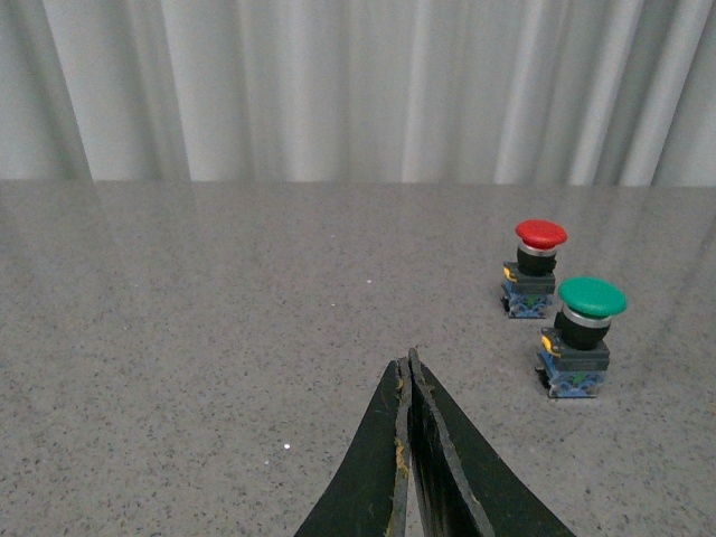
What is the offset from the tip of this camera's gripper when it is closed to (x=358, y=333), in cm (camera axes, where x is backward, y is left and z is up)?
(-24.9, 0.8, -2.5)

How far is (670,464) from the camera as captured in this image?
0.250 metres

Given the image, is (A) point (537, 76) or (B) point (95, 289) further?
(A) point (537, 76)

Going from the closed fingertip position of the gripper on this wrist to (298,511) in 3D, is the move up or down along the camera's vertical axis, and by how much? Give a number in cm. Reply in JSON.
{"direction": "down", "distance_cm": 9.8}

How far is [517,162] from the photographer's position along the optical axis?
2.162ft

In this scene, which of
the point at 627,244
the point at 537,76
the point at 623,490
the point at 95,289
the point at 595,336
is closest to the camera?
the point at 623,490

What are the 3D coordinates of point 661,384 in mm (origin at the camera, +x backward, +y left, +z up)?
(-305, -210, -75)

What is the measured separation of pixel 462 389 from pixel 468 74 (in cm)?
47.5

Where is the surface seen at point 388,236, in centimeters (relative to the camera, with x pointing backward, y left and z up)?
(-50.5, -3.5, 4.3)

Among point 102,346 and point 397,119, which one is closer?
point 102,346

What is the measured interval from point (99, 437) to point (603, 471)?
0.291m

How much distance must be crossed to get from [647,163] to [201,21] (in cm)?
65.2

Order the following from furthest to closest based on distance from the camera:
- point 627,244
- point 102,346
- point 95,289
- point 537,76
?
point 537,76 → point 627,244 → point 95,289 → point 102,346

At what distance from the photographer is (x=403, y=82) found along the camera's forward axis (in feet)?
1.976

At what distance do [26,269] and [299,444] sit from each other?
35.8cm

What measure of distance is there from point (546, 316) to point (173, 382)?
293mm

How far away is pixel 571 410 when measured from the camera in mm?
284

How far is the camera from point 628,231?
0.529 m

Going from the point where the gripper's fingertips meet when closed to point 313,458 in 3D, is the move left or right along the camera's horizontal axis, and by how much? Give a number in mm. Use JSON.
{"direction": "left", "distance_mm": 34}

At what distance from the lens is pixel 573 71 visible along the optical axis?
0.609 metres

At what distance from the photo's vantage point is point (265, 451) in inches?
10.04

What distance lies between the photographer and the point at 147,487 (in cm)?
23.6

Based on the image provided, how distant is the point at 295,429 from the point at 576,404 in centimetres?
18.1

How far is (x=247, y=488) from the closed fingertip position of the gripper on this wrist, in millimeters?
175

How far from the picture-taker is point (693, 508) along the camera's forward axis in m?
0.228

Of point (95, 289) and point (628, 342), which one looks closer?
point (628, 342)

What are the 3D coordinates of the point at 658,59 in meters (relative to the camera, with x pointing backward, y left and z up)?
(-0.592, -0.403, 0.288)
